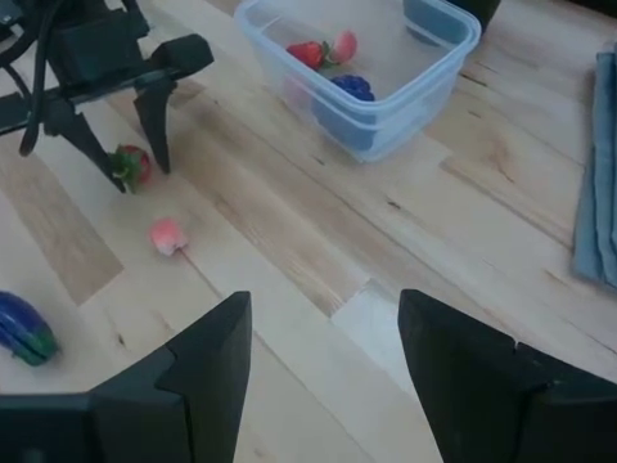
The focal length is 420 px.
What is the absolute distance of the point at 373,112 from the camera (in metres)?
0.276

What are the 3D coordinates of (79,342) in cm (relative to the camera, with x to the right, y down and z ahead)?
(-17.3, 8.4, 30.4)

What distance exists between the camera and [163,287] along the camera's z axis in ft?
1.049

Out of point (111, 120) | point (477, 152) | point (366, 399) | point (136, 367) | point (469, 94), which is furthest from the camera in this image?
point (111, 120)

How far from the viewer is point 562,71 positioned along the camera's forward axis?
388 mm

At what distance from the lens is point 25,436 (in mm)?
34

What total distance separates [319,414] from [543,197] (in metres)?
0.232

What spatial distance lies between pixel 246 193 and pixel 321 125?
0.087 meters

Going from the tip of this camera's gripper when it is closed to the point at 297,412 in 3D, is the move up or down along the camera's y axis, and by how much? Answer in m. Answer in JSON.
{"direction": "down", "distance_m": 0.097}

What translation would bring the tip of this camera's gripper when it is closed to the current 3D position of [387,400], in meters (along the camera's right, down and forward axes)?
(0.045, 0.088, 0.157)

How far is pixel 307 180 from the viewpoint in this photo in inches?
14.03

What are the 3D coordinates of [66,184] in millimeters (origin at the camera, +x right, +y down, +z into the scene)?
(-229, -44, 382)

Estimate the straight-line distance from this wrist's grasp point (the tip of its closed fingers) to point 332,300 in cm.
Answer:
19.6

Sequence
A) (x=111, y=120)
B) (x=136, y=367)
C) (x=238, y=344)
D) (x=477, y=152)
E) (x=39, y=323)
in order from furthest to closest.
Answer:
(x=111, y=120)
(x=477, y=152)
(x=39, y=323)
(x=238, y=344)
(x=136, y=367)

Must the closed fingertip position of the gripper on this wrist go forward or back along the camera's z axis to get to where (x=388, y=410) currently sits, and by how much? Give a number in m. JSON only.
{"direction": "forward", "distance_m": 0.154}

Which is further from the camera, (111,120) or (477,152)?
(111,120)

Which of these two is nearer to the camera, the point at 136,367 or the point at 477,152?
the point at 136,367

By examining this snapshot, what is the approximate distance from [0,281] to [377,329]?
31.2cm

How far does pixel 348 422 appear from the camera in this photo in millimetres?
262

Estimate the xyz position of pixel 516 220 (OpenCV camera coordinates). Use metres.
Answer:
(0.155, -0.008, 0.320)

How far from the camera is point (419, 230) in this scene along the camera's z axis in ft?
1.060

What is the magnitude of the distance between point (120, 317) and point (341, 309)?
0.168 meters

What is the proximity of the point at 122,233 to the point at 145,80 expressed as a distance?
0.419 ft

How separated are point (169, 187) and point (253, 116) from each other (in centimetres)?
10.6

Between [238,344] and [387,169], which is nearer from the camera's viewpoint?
[238,344]

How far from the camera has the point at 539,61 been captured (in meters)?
0.398

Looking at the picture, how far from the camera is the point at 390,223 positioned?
329 mm
